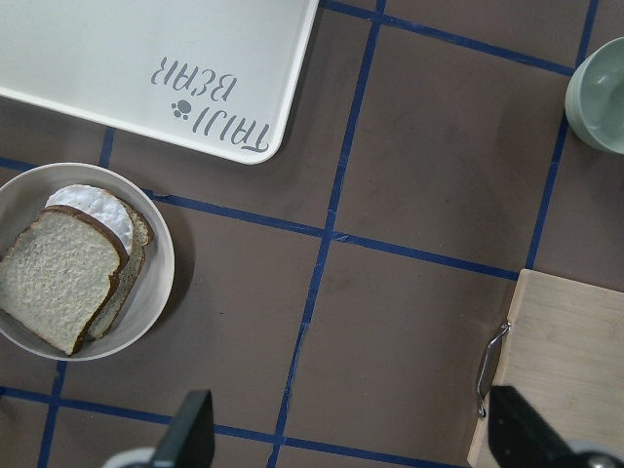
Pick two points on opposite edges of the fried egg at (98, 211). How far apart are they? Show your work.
Actual size ≈ 7.8 cm
Opposite edges: (60, 189), (132, 231)
Apparent size = √((132 − 60)² + (231 − 189)²) = 83 px
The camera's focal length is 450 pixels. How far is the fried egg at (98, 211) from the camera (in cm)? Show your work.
Distance = focal length × actual size / apparent size = 450 × 7.8 / 83 = 42.3 cm
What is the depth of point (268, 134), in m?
0.48
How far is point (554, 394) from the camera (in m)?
0.51
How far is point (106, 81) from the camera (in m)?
0.46
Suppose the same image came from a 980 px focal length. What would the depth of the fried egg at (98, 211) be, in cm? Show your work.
Distance = focal length × actual size / apparent size = 980 × 7.8 / 83 = 92.1 cm
